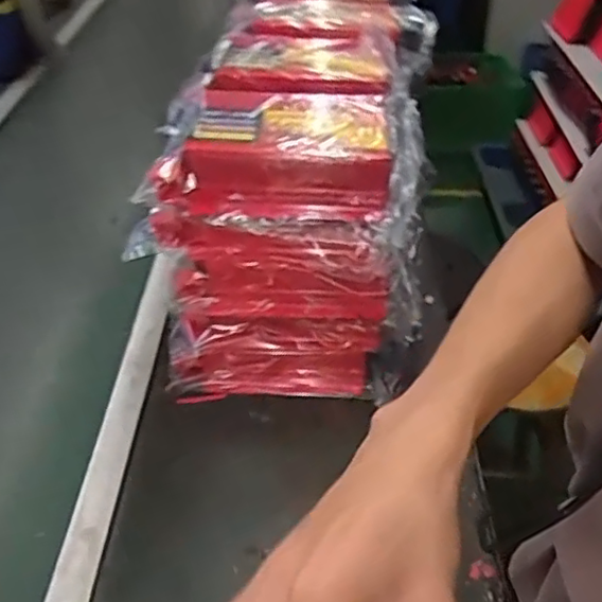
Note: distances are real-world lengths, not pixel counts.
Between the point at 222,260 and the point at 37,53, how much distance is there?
50.61 inches

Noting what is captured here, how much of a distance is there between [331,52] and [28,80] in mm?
1112

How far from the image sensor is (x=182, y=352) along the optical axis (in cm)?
78.6

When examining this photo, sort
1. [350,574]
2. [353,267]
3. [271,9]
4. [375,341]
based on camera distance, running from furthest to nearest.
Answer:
[271,9] > [375,341] > [353,267] > [350,574]

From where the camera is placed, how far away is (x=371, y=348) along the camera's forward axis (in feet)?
2.672

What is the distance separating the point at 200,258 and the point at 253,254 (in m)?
0.061

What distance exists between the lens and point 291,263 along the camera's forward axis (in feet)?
2.400

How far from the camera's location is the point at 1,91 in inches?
59.21

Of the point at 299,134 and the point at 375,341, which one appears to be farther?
the point at 375,341

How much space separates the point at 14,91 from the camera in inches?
62.36

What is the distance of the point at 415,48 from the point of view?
1.026 metres

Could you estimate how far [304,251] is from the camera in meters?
0.724

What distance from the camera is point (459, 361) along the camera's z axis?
33.3cm

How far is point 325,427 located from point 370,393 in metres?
0.075

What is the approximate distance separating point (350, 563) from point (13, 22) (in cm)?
167.3

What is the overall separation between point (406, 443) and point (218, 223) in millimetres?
451

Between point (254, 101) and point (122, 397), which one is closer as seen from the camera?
point (254, 101)

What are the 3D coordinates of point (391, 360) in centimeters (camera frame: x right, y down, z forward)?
(11.4, 7.6, 83.1)

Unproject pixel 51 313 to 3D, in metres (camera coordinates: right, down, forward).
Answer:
(-0.434, 0.023, 1.199)

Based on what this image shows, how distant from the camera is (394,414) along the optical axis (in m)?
0.325

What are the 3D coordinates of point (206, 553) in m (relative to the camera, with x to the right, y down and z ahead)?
(-0.097, 0.259, 0.680)

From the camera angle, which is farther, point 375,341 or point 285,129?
point 375,341

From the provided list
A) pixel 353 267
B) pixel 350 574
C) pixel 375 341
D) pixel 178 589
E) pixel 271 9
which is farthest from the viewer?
pixel 271 9
